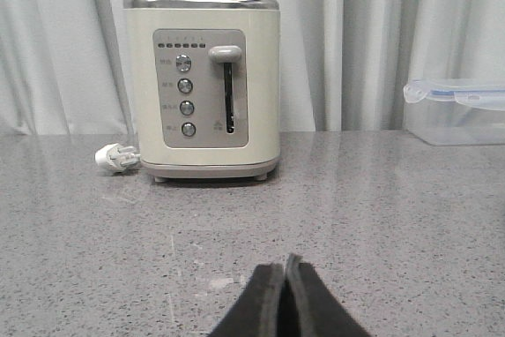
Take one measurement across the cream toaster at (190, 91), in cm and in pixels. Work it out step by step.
Actual span ~ 14.1 cm
Endpoints: (133, 91), (278, 91)
Apparent span = 278 - 133 = 145 px
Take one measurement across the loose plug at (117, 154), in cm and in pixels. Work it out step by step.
Actual span ~ 3.4 cm
Endpoints: (117, 143), (117, 173)
Apparent span = 173 - 143 = 30 px
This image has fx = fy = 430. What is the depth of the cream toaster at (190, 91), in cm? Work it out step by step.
Depth = focal length * actual span / apparent span = 430 * 14.1 / 145 = 41.8 cm
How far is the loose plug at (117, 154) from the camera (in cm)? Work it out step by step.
Depth = focal length * actual span / apparent span = 430 * 3.4 / 30 = 48.7 cm
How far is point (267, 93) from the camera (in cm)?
42.6
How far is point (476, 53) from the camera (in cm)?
70.2
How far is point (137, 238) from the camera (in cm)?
34.6
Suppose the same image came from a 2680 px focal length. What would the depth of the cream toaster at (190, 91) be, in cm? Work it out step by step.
Depth = focal length * actual span / apparent span = 2680 * 14.1 / 145 = 260.6 cm
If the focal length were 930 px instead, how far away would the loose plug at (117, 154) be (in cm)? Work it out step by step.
Depth = focal length * actual span / apparent span = 930 * 3.4 / 30 = 105.4 cm
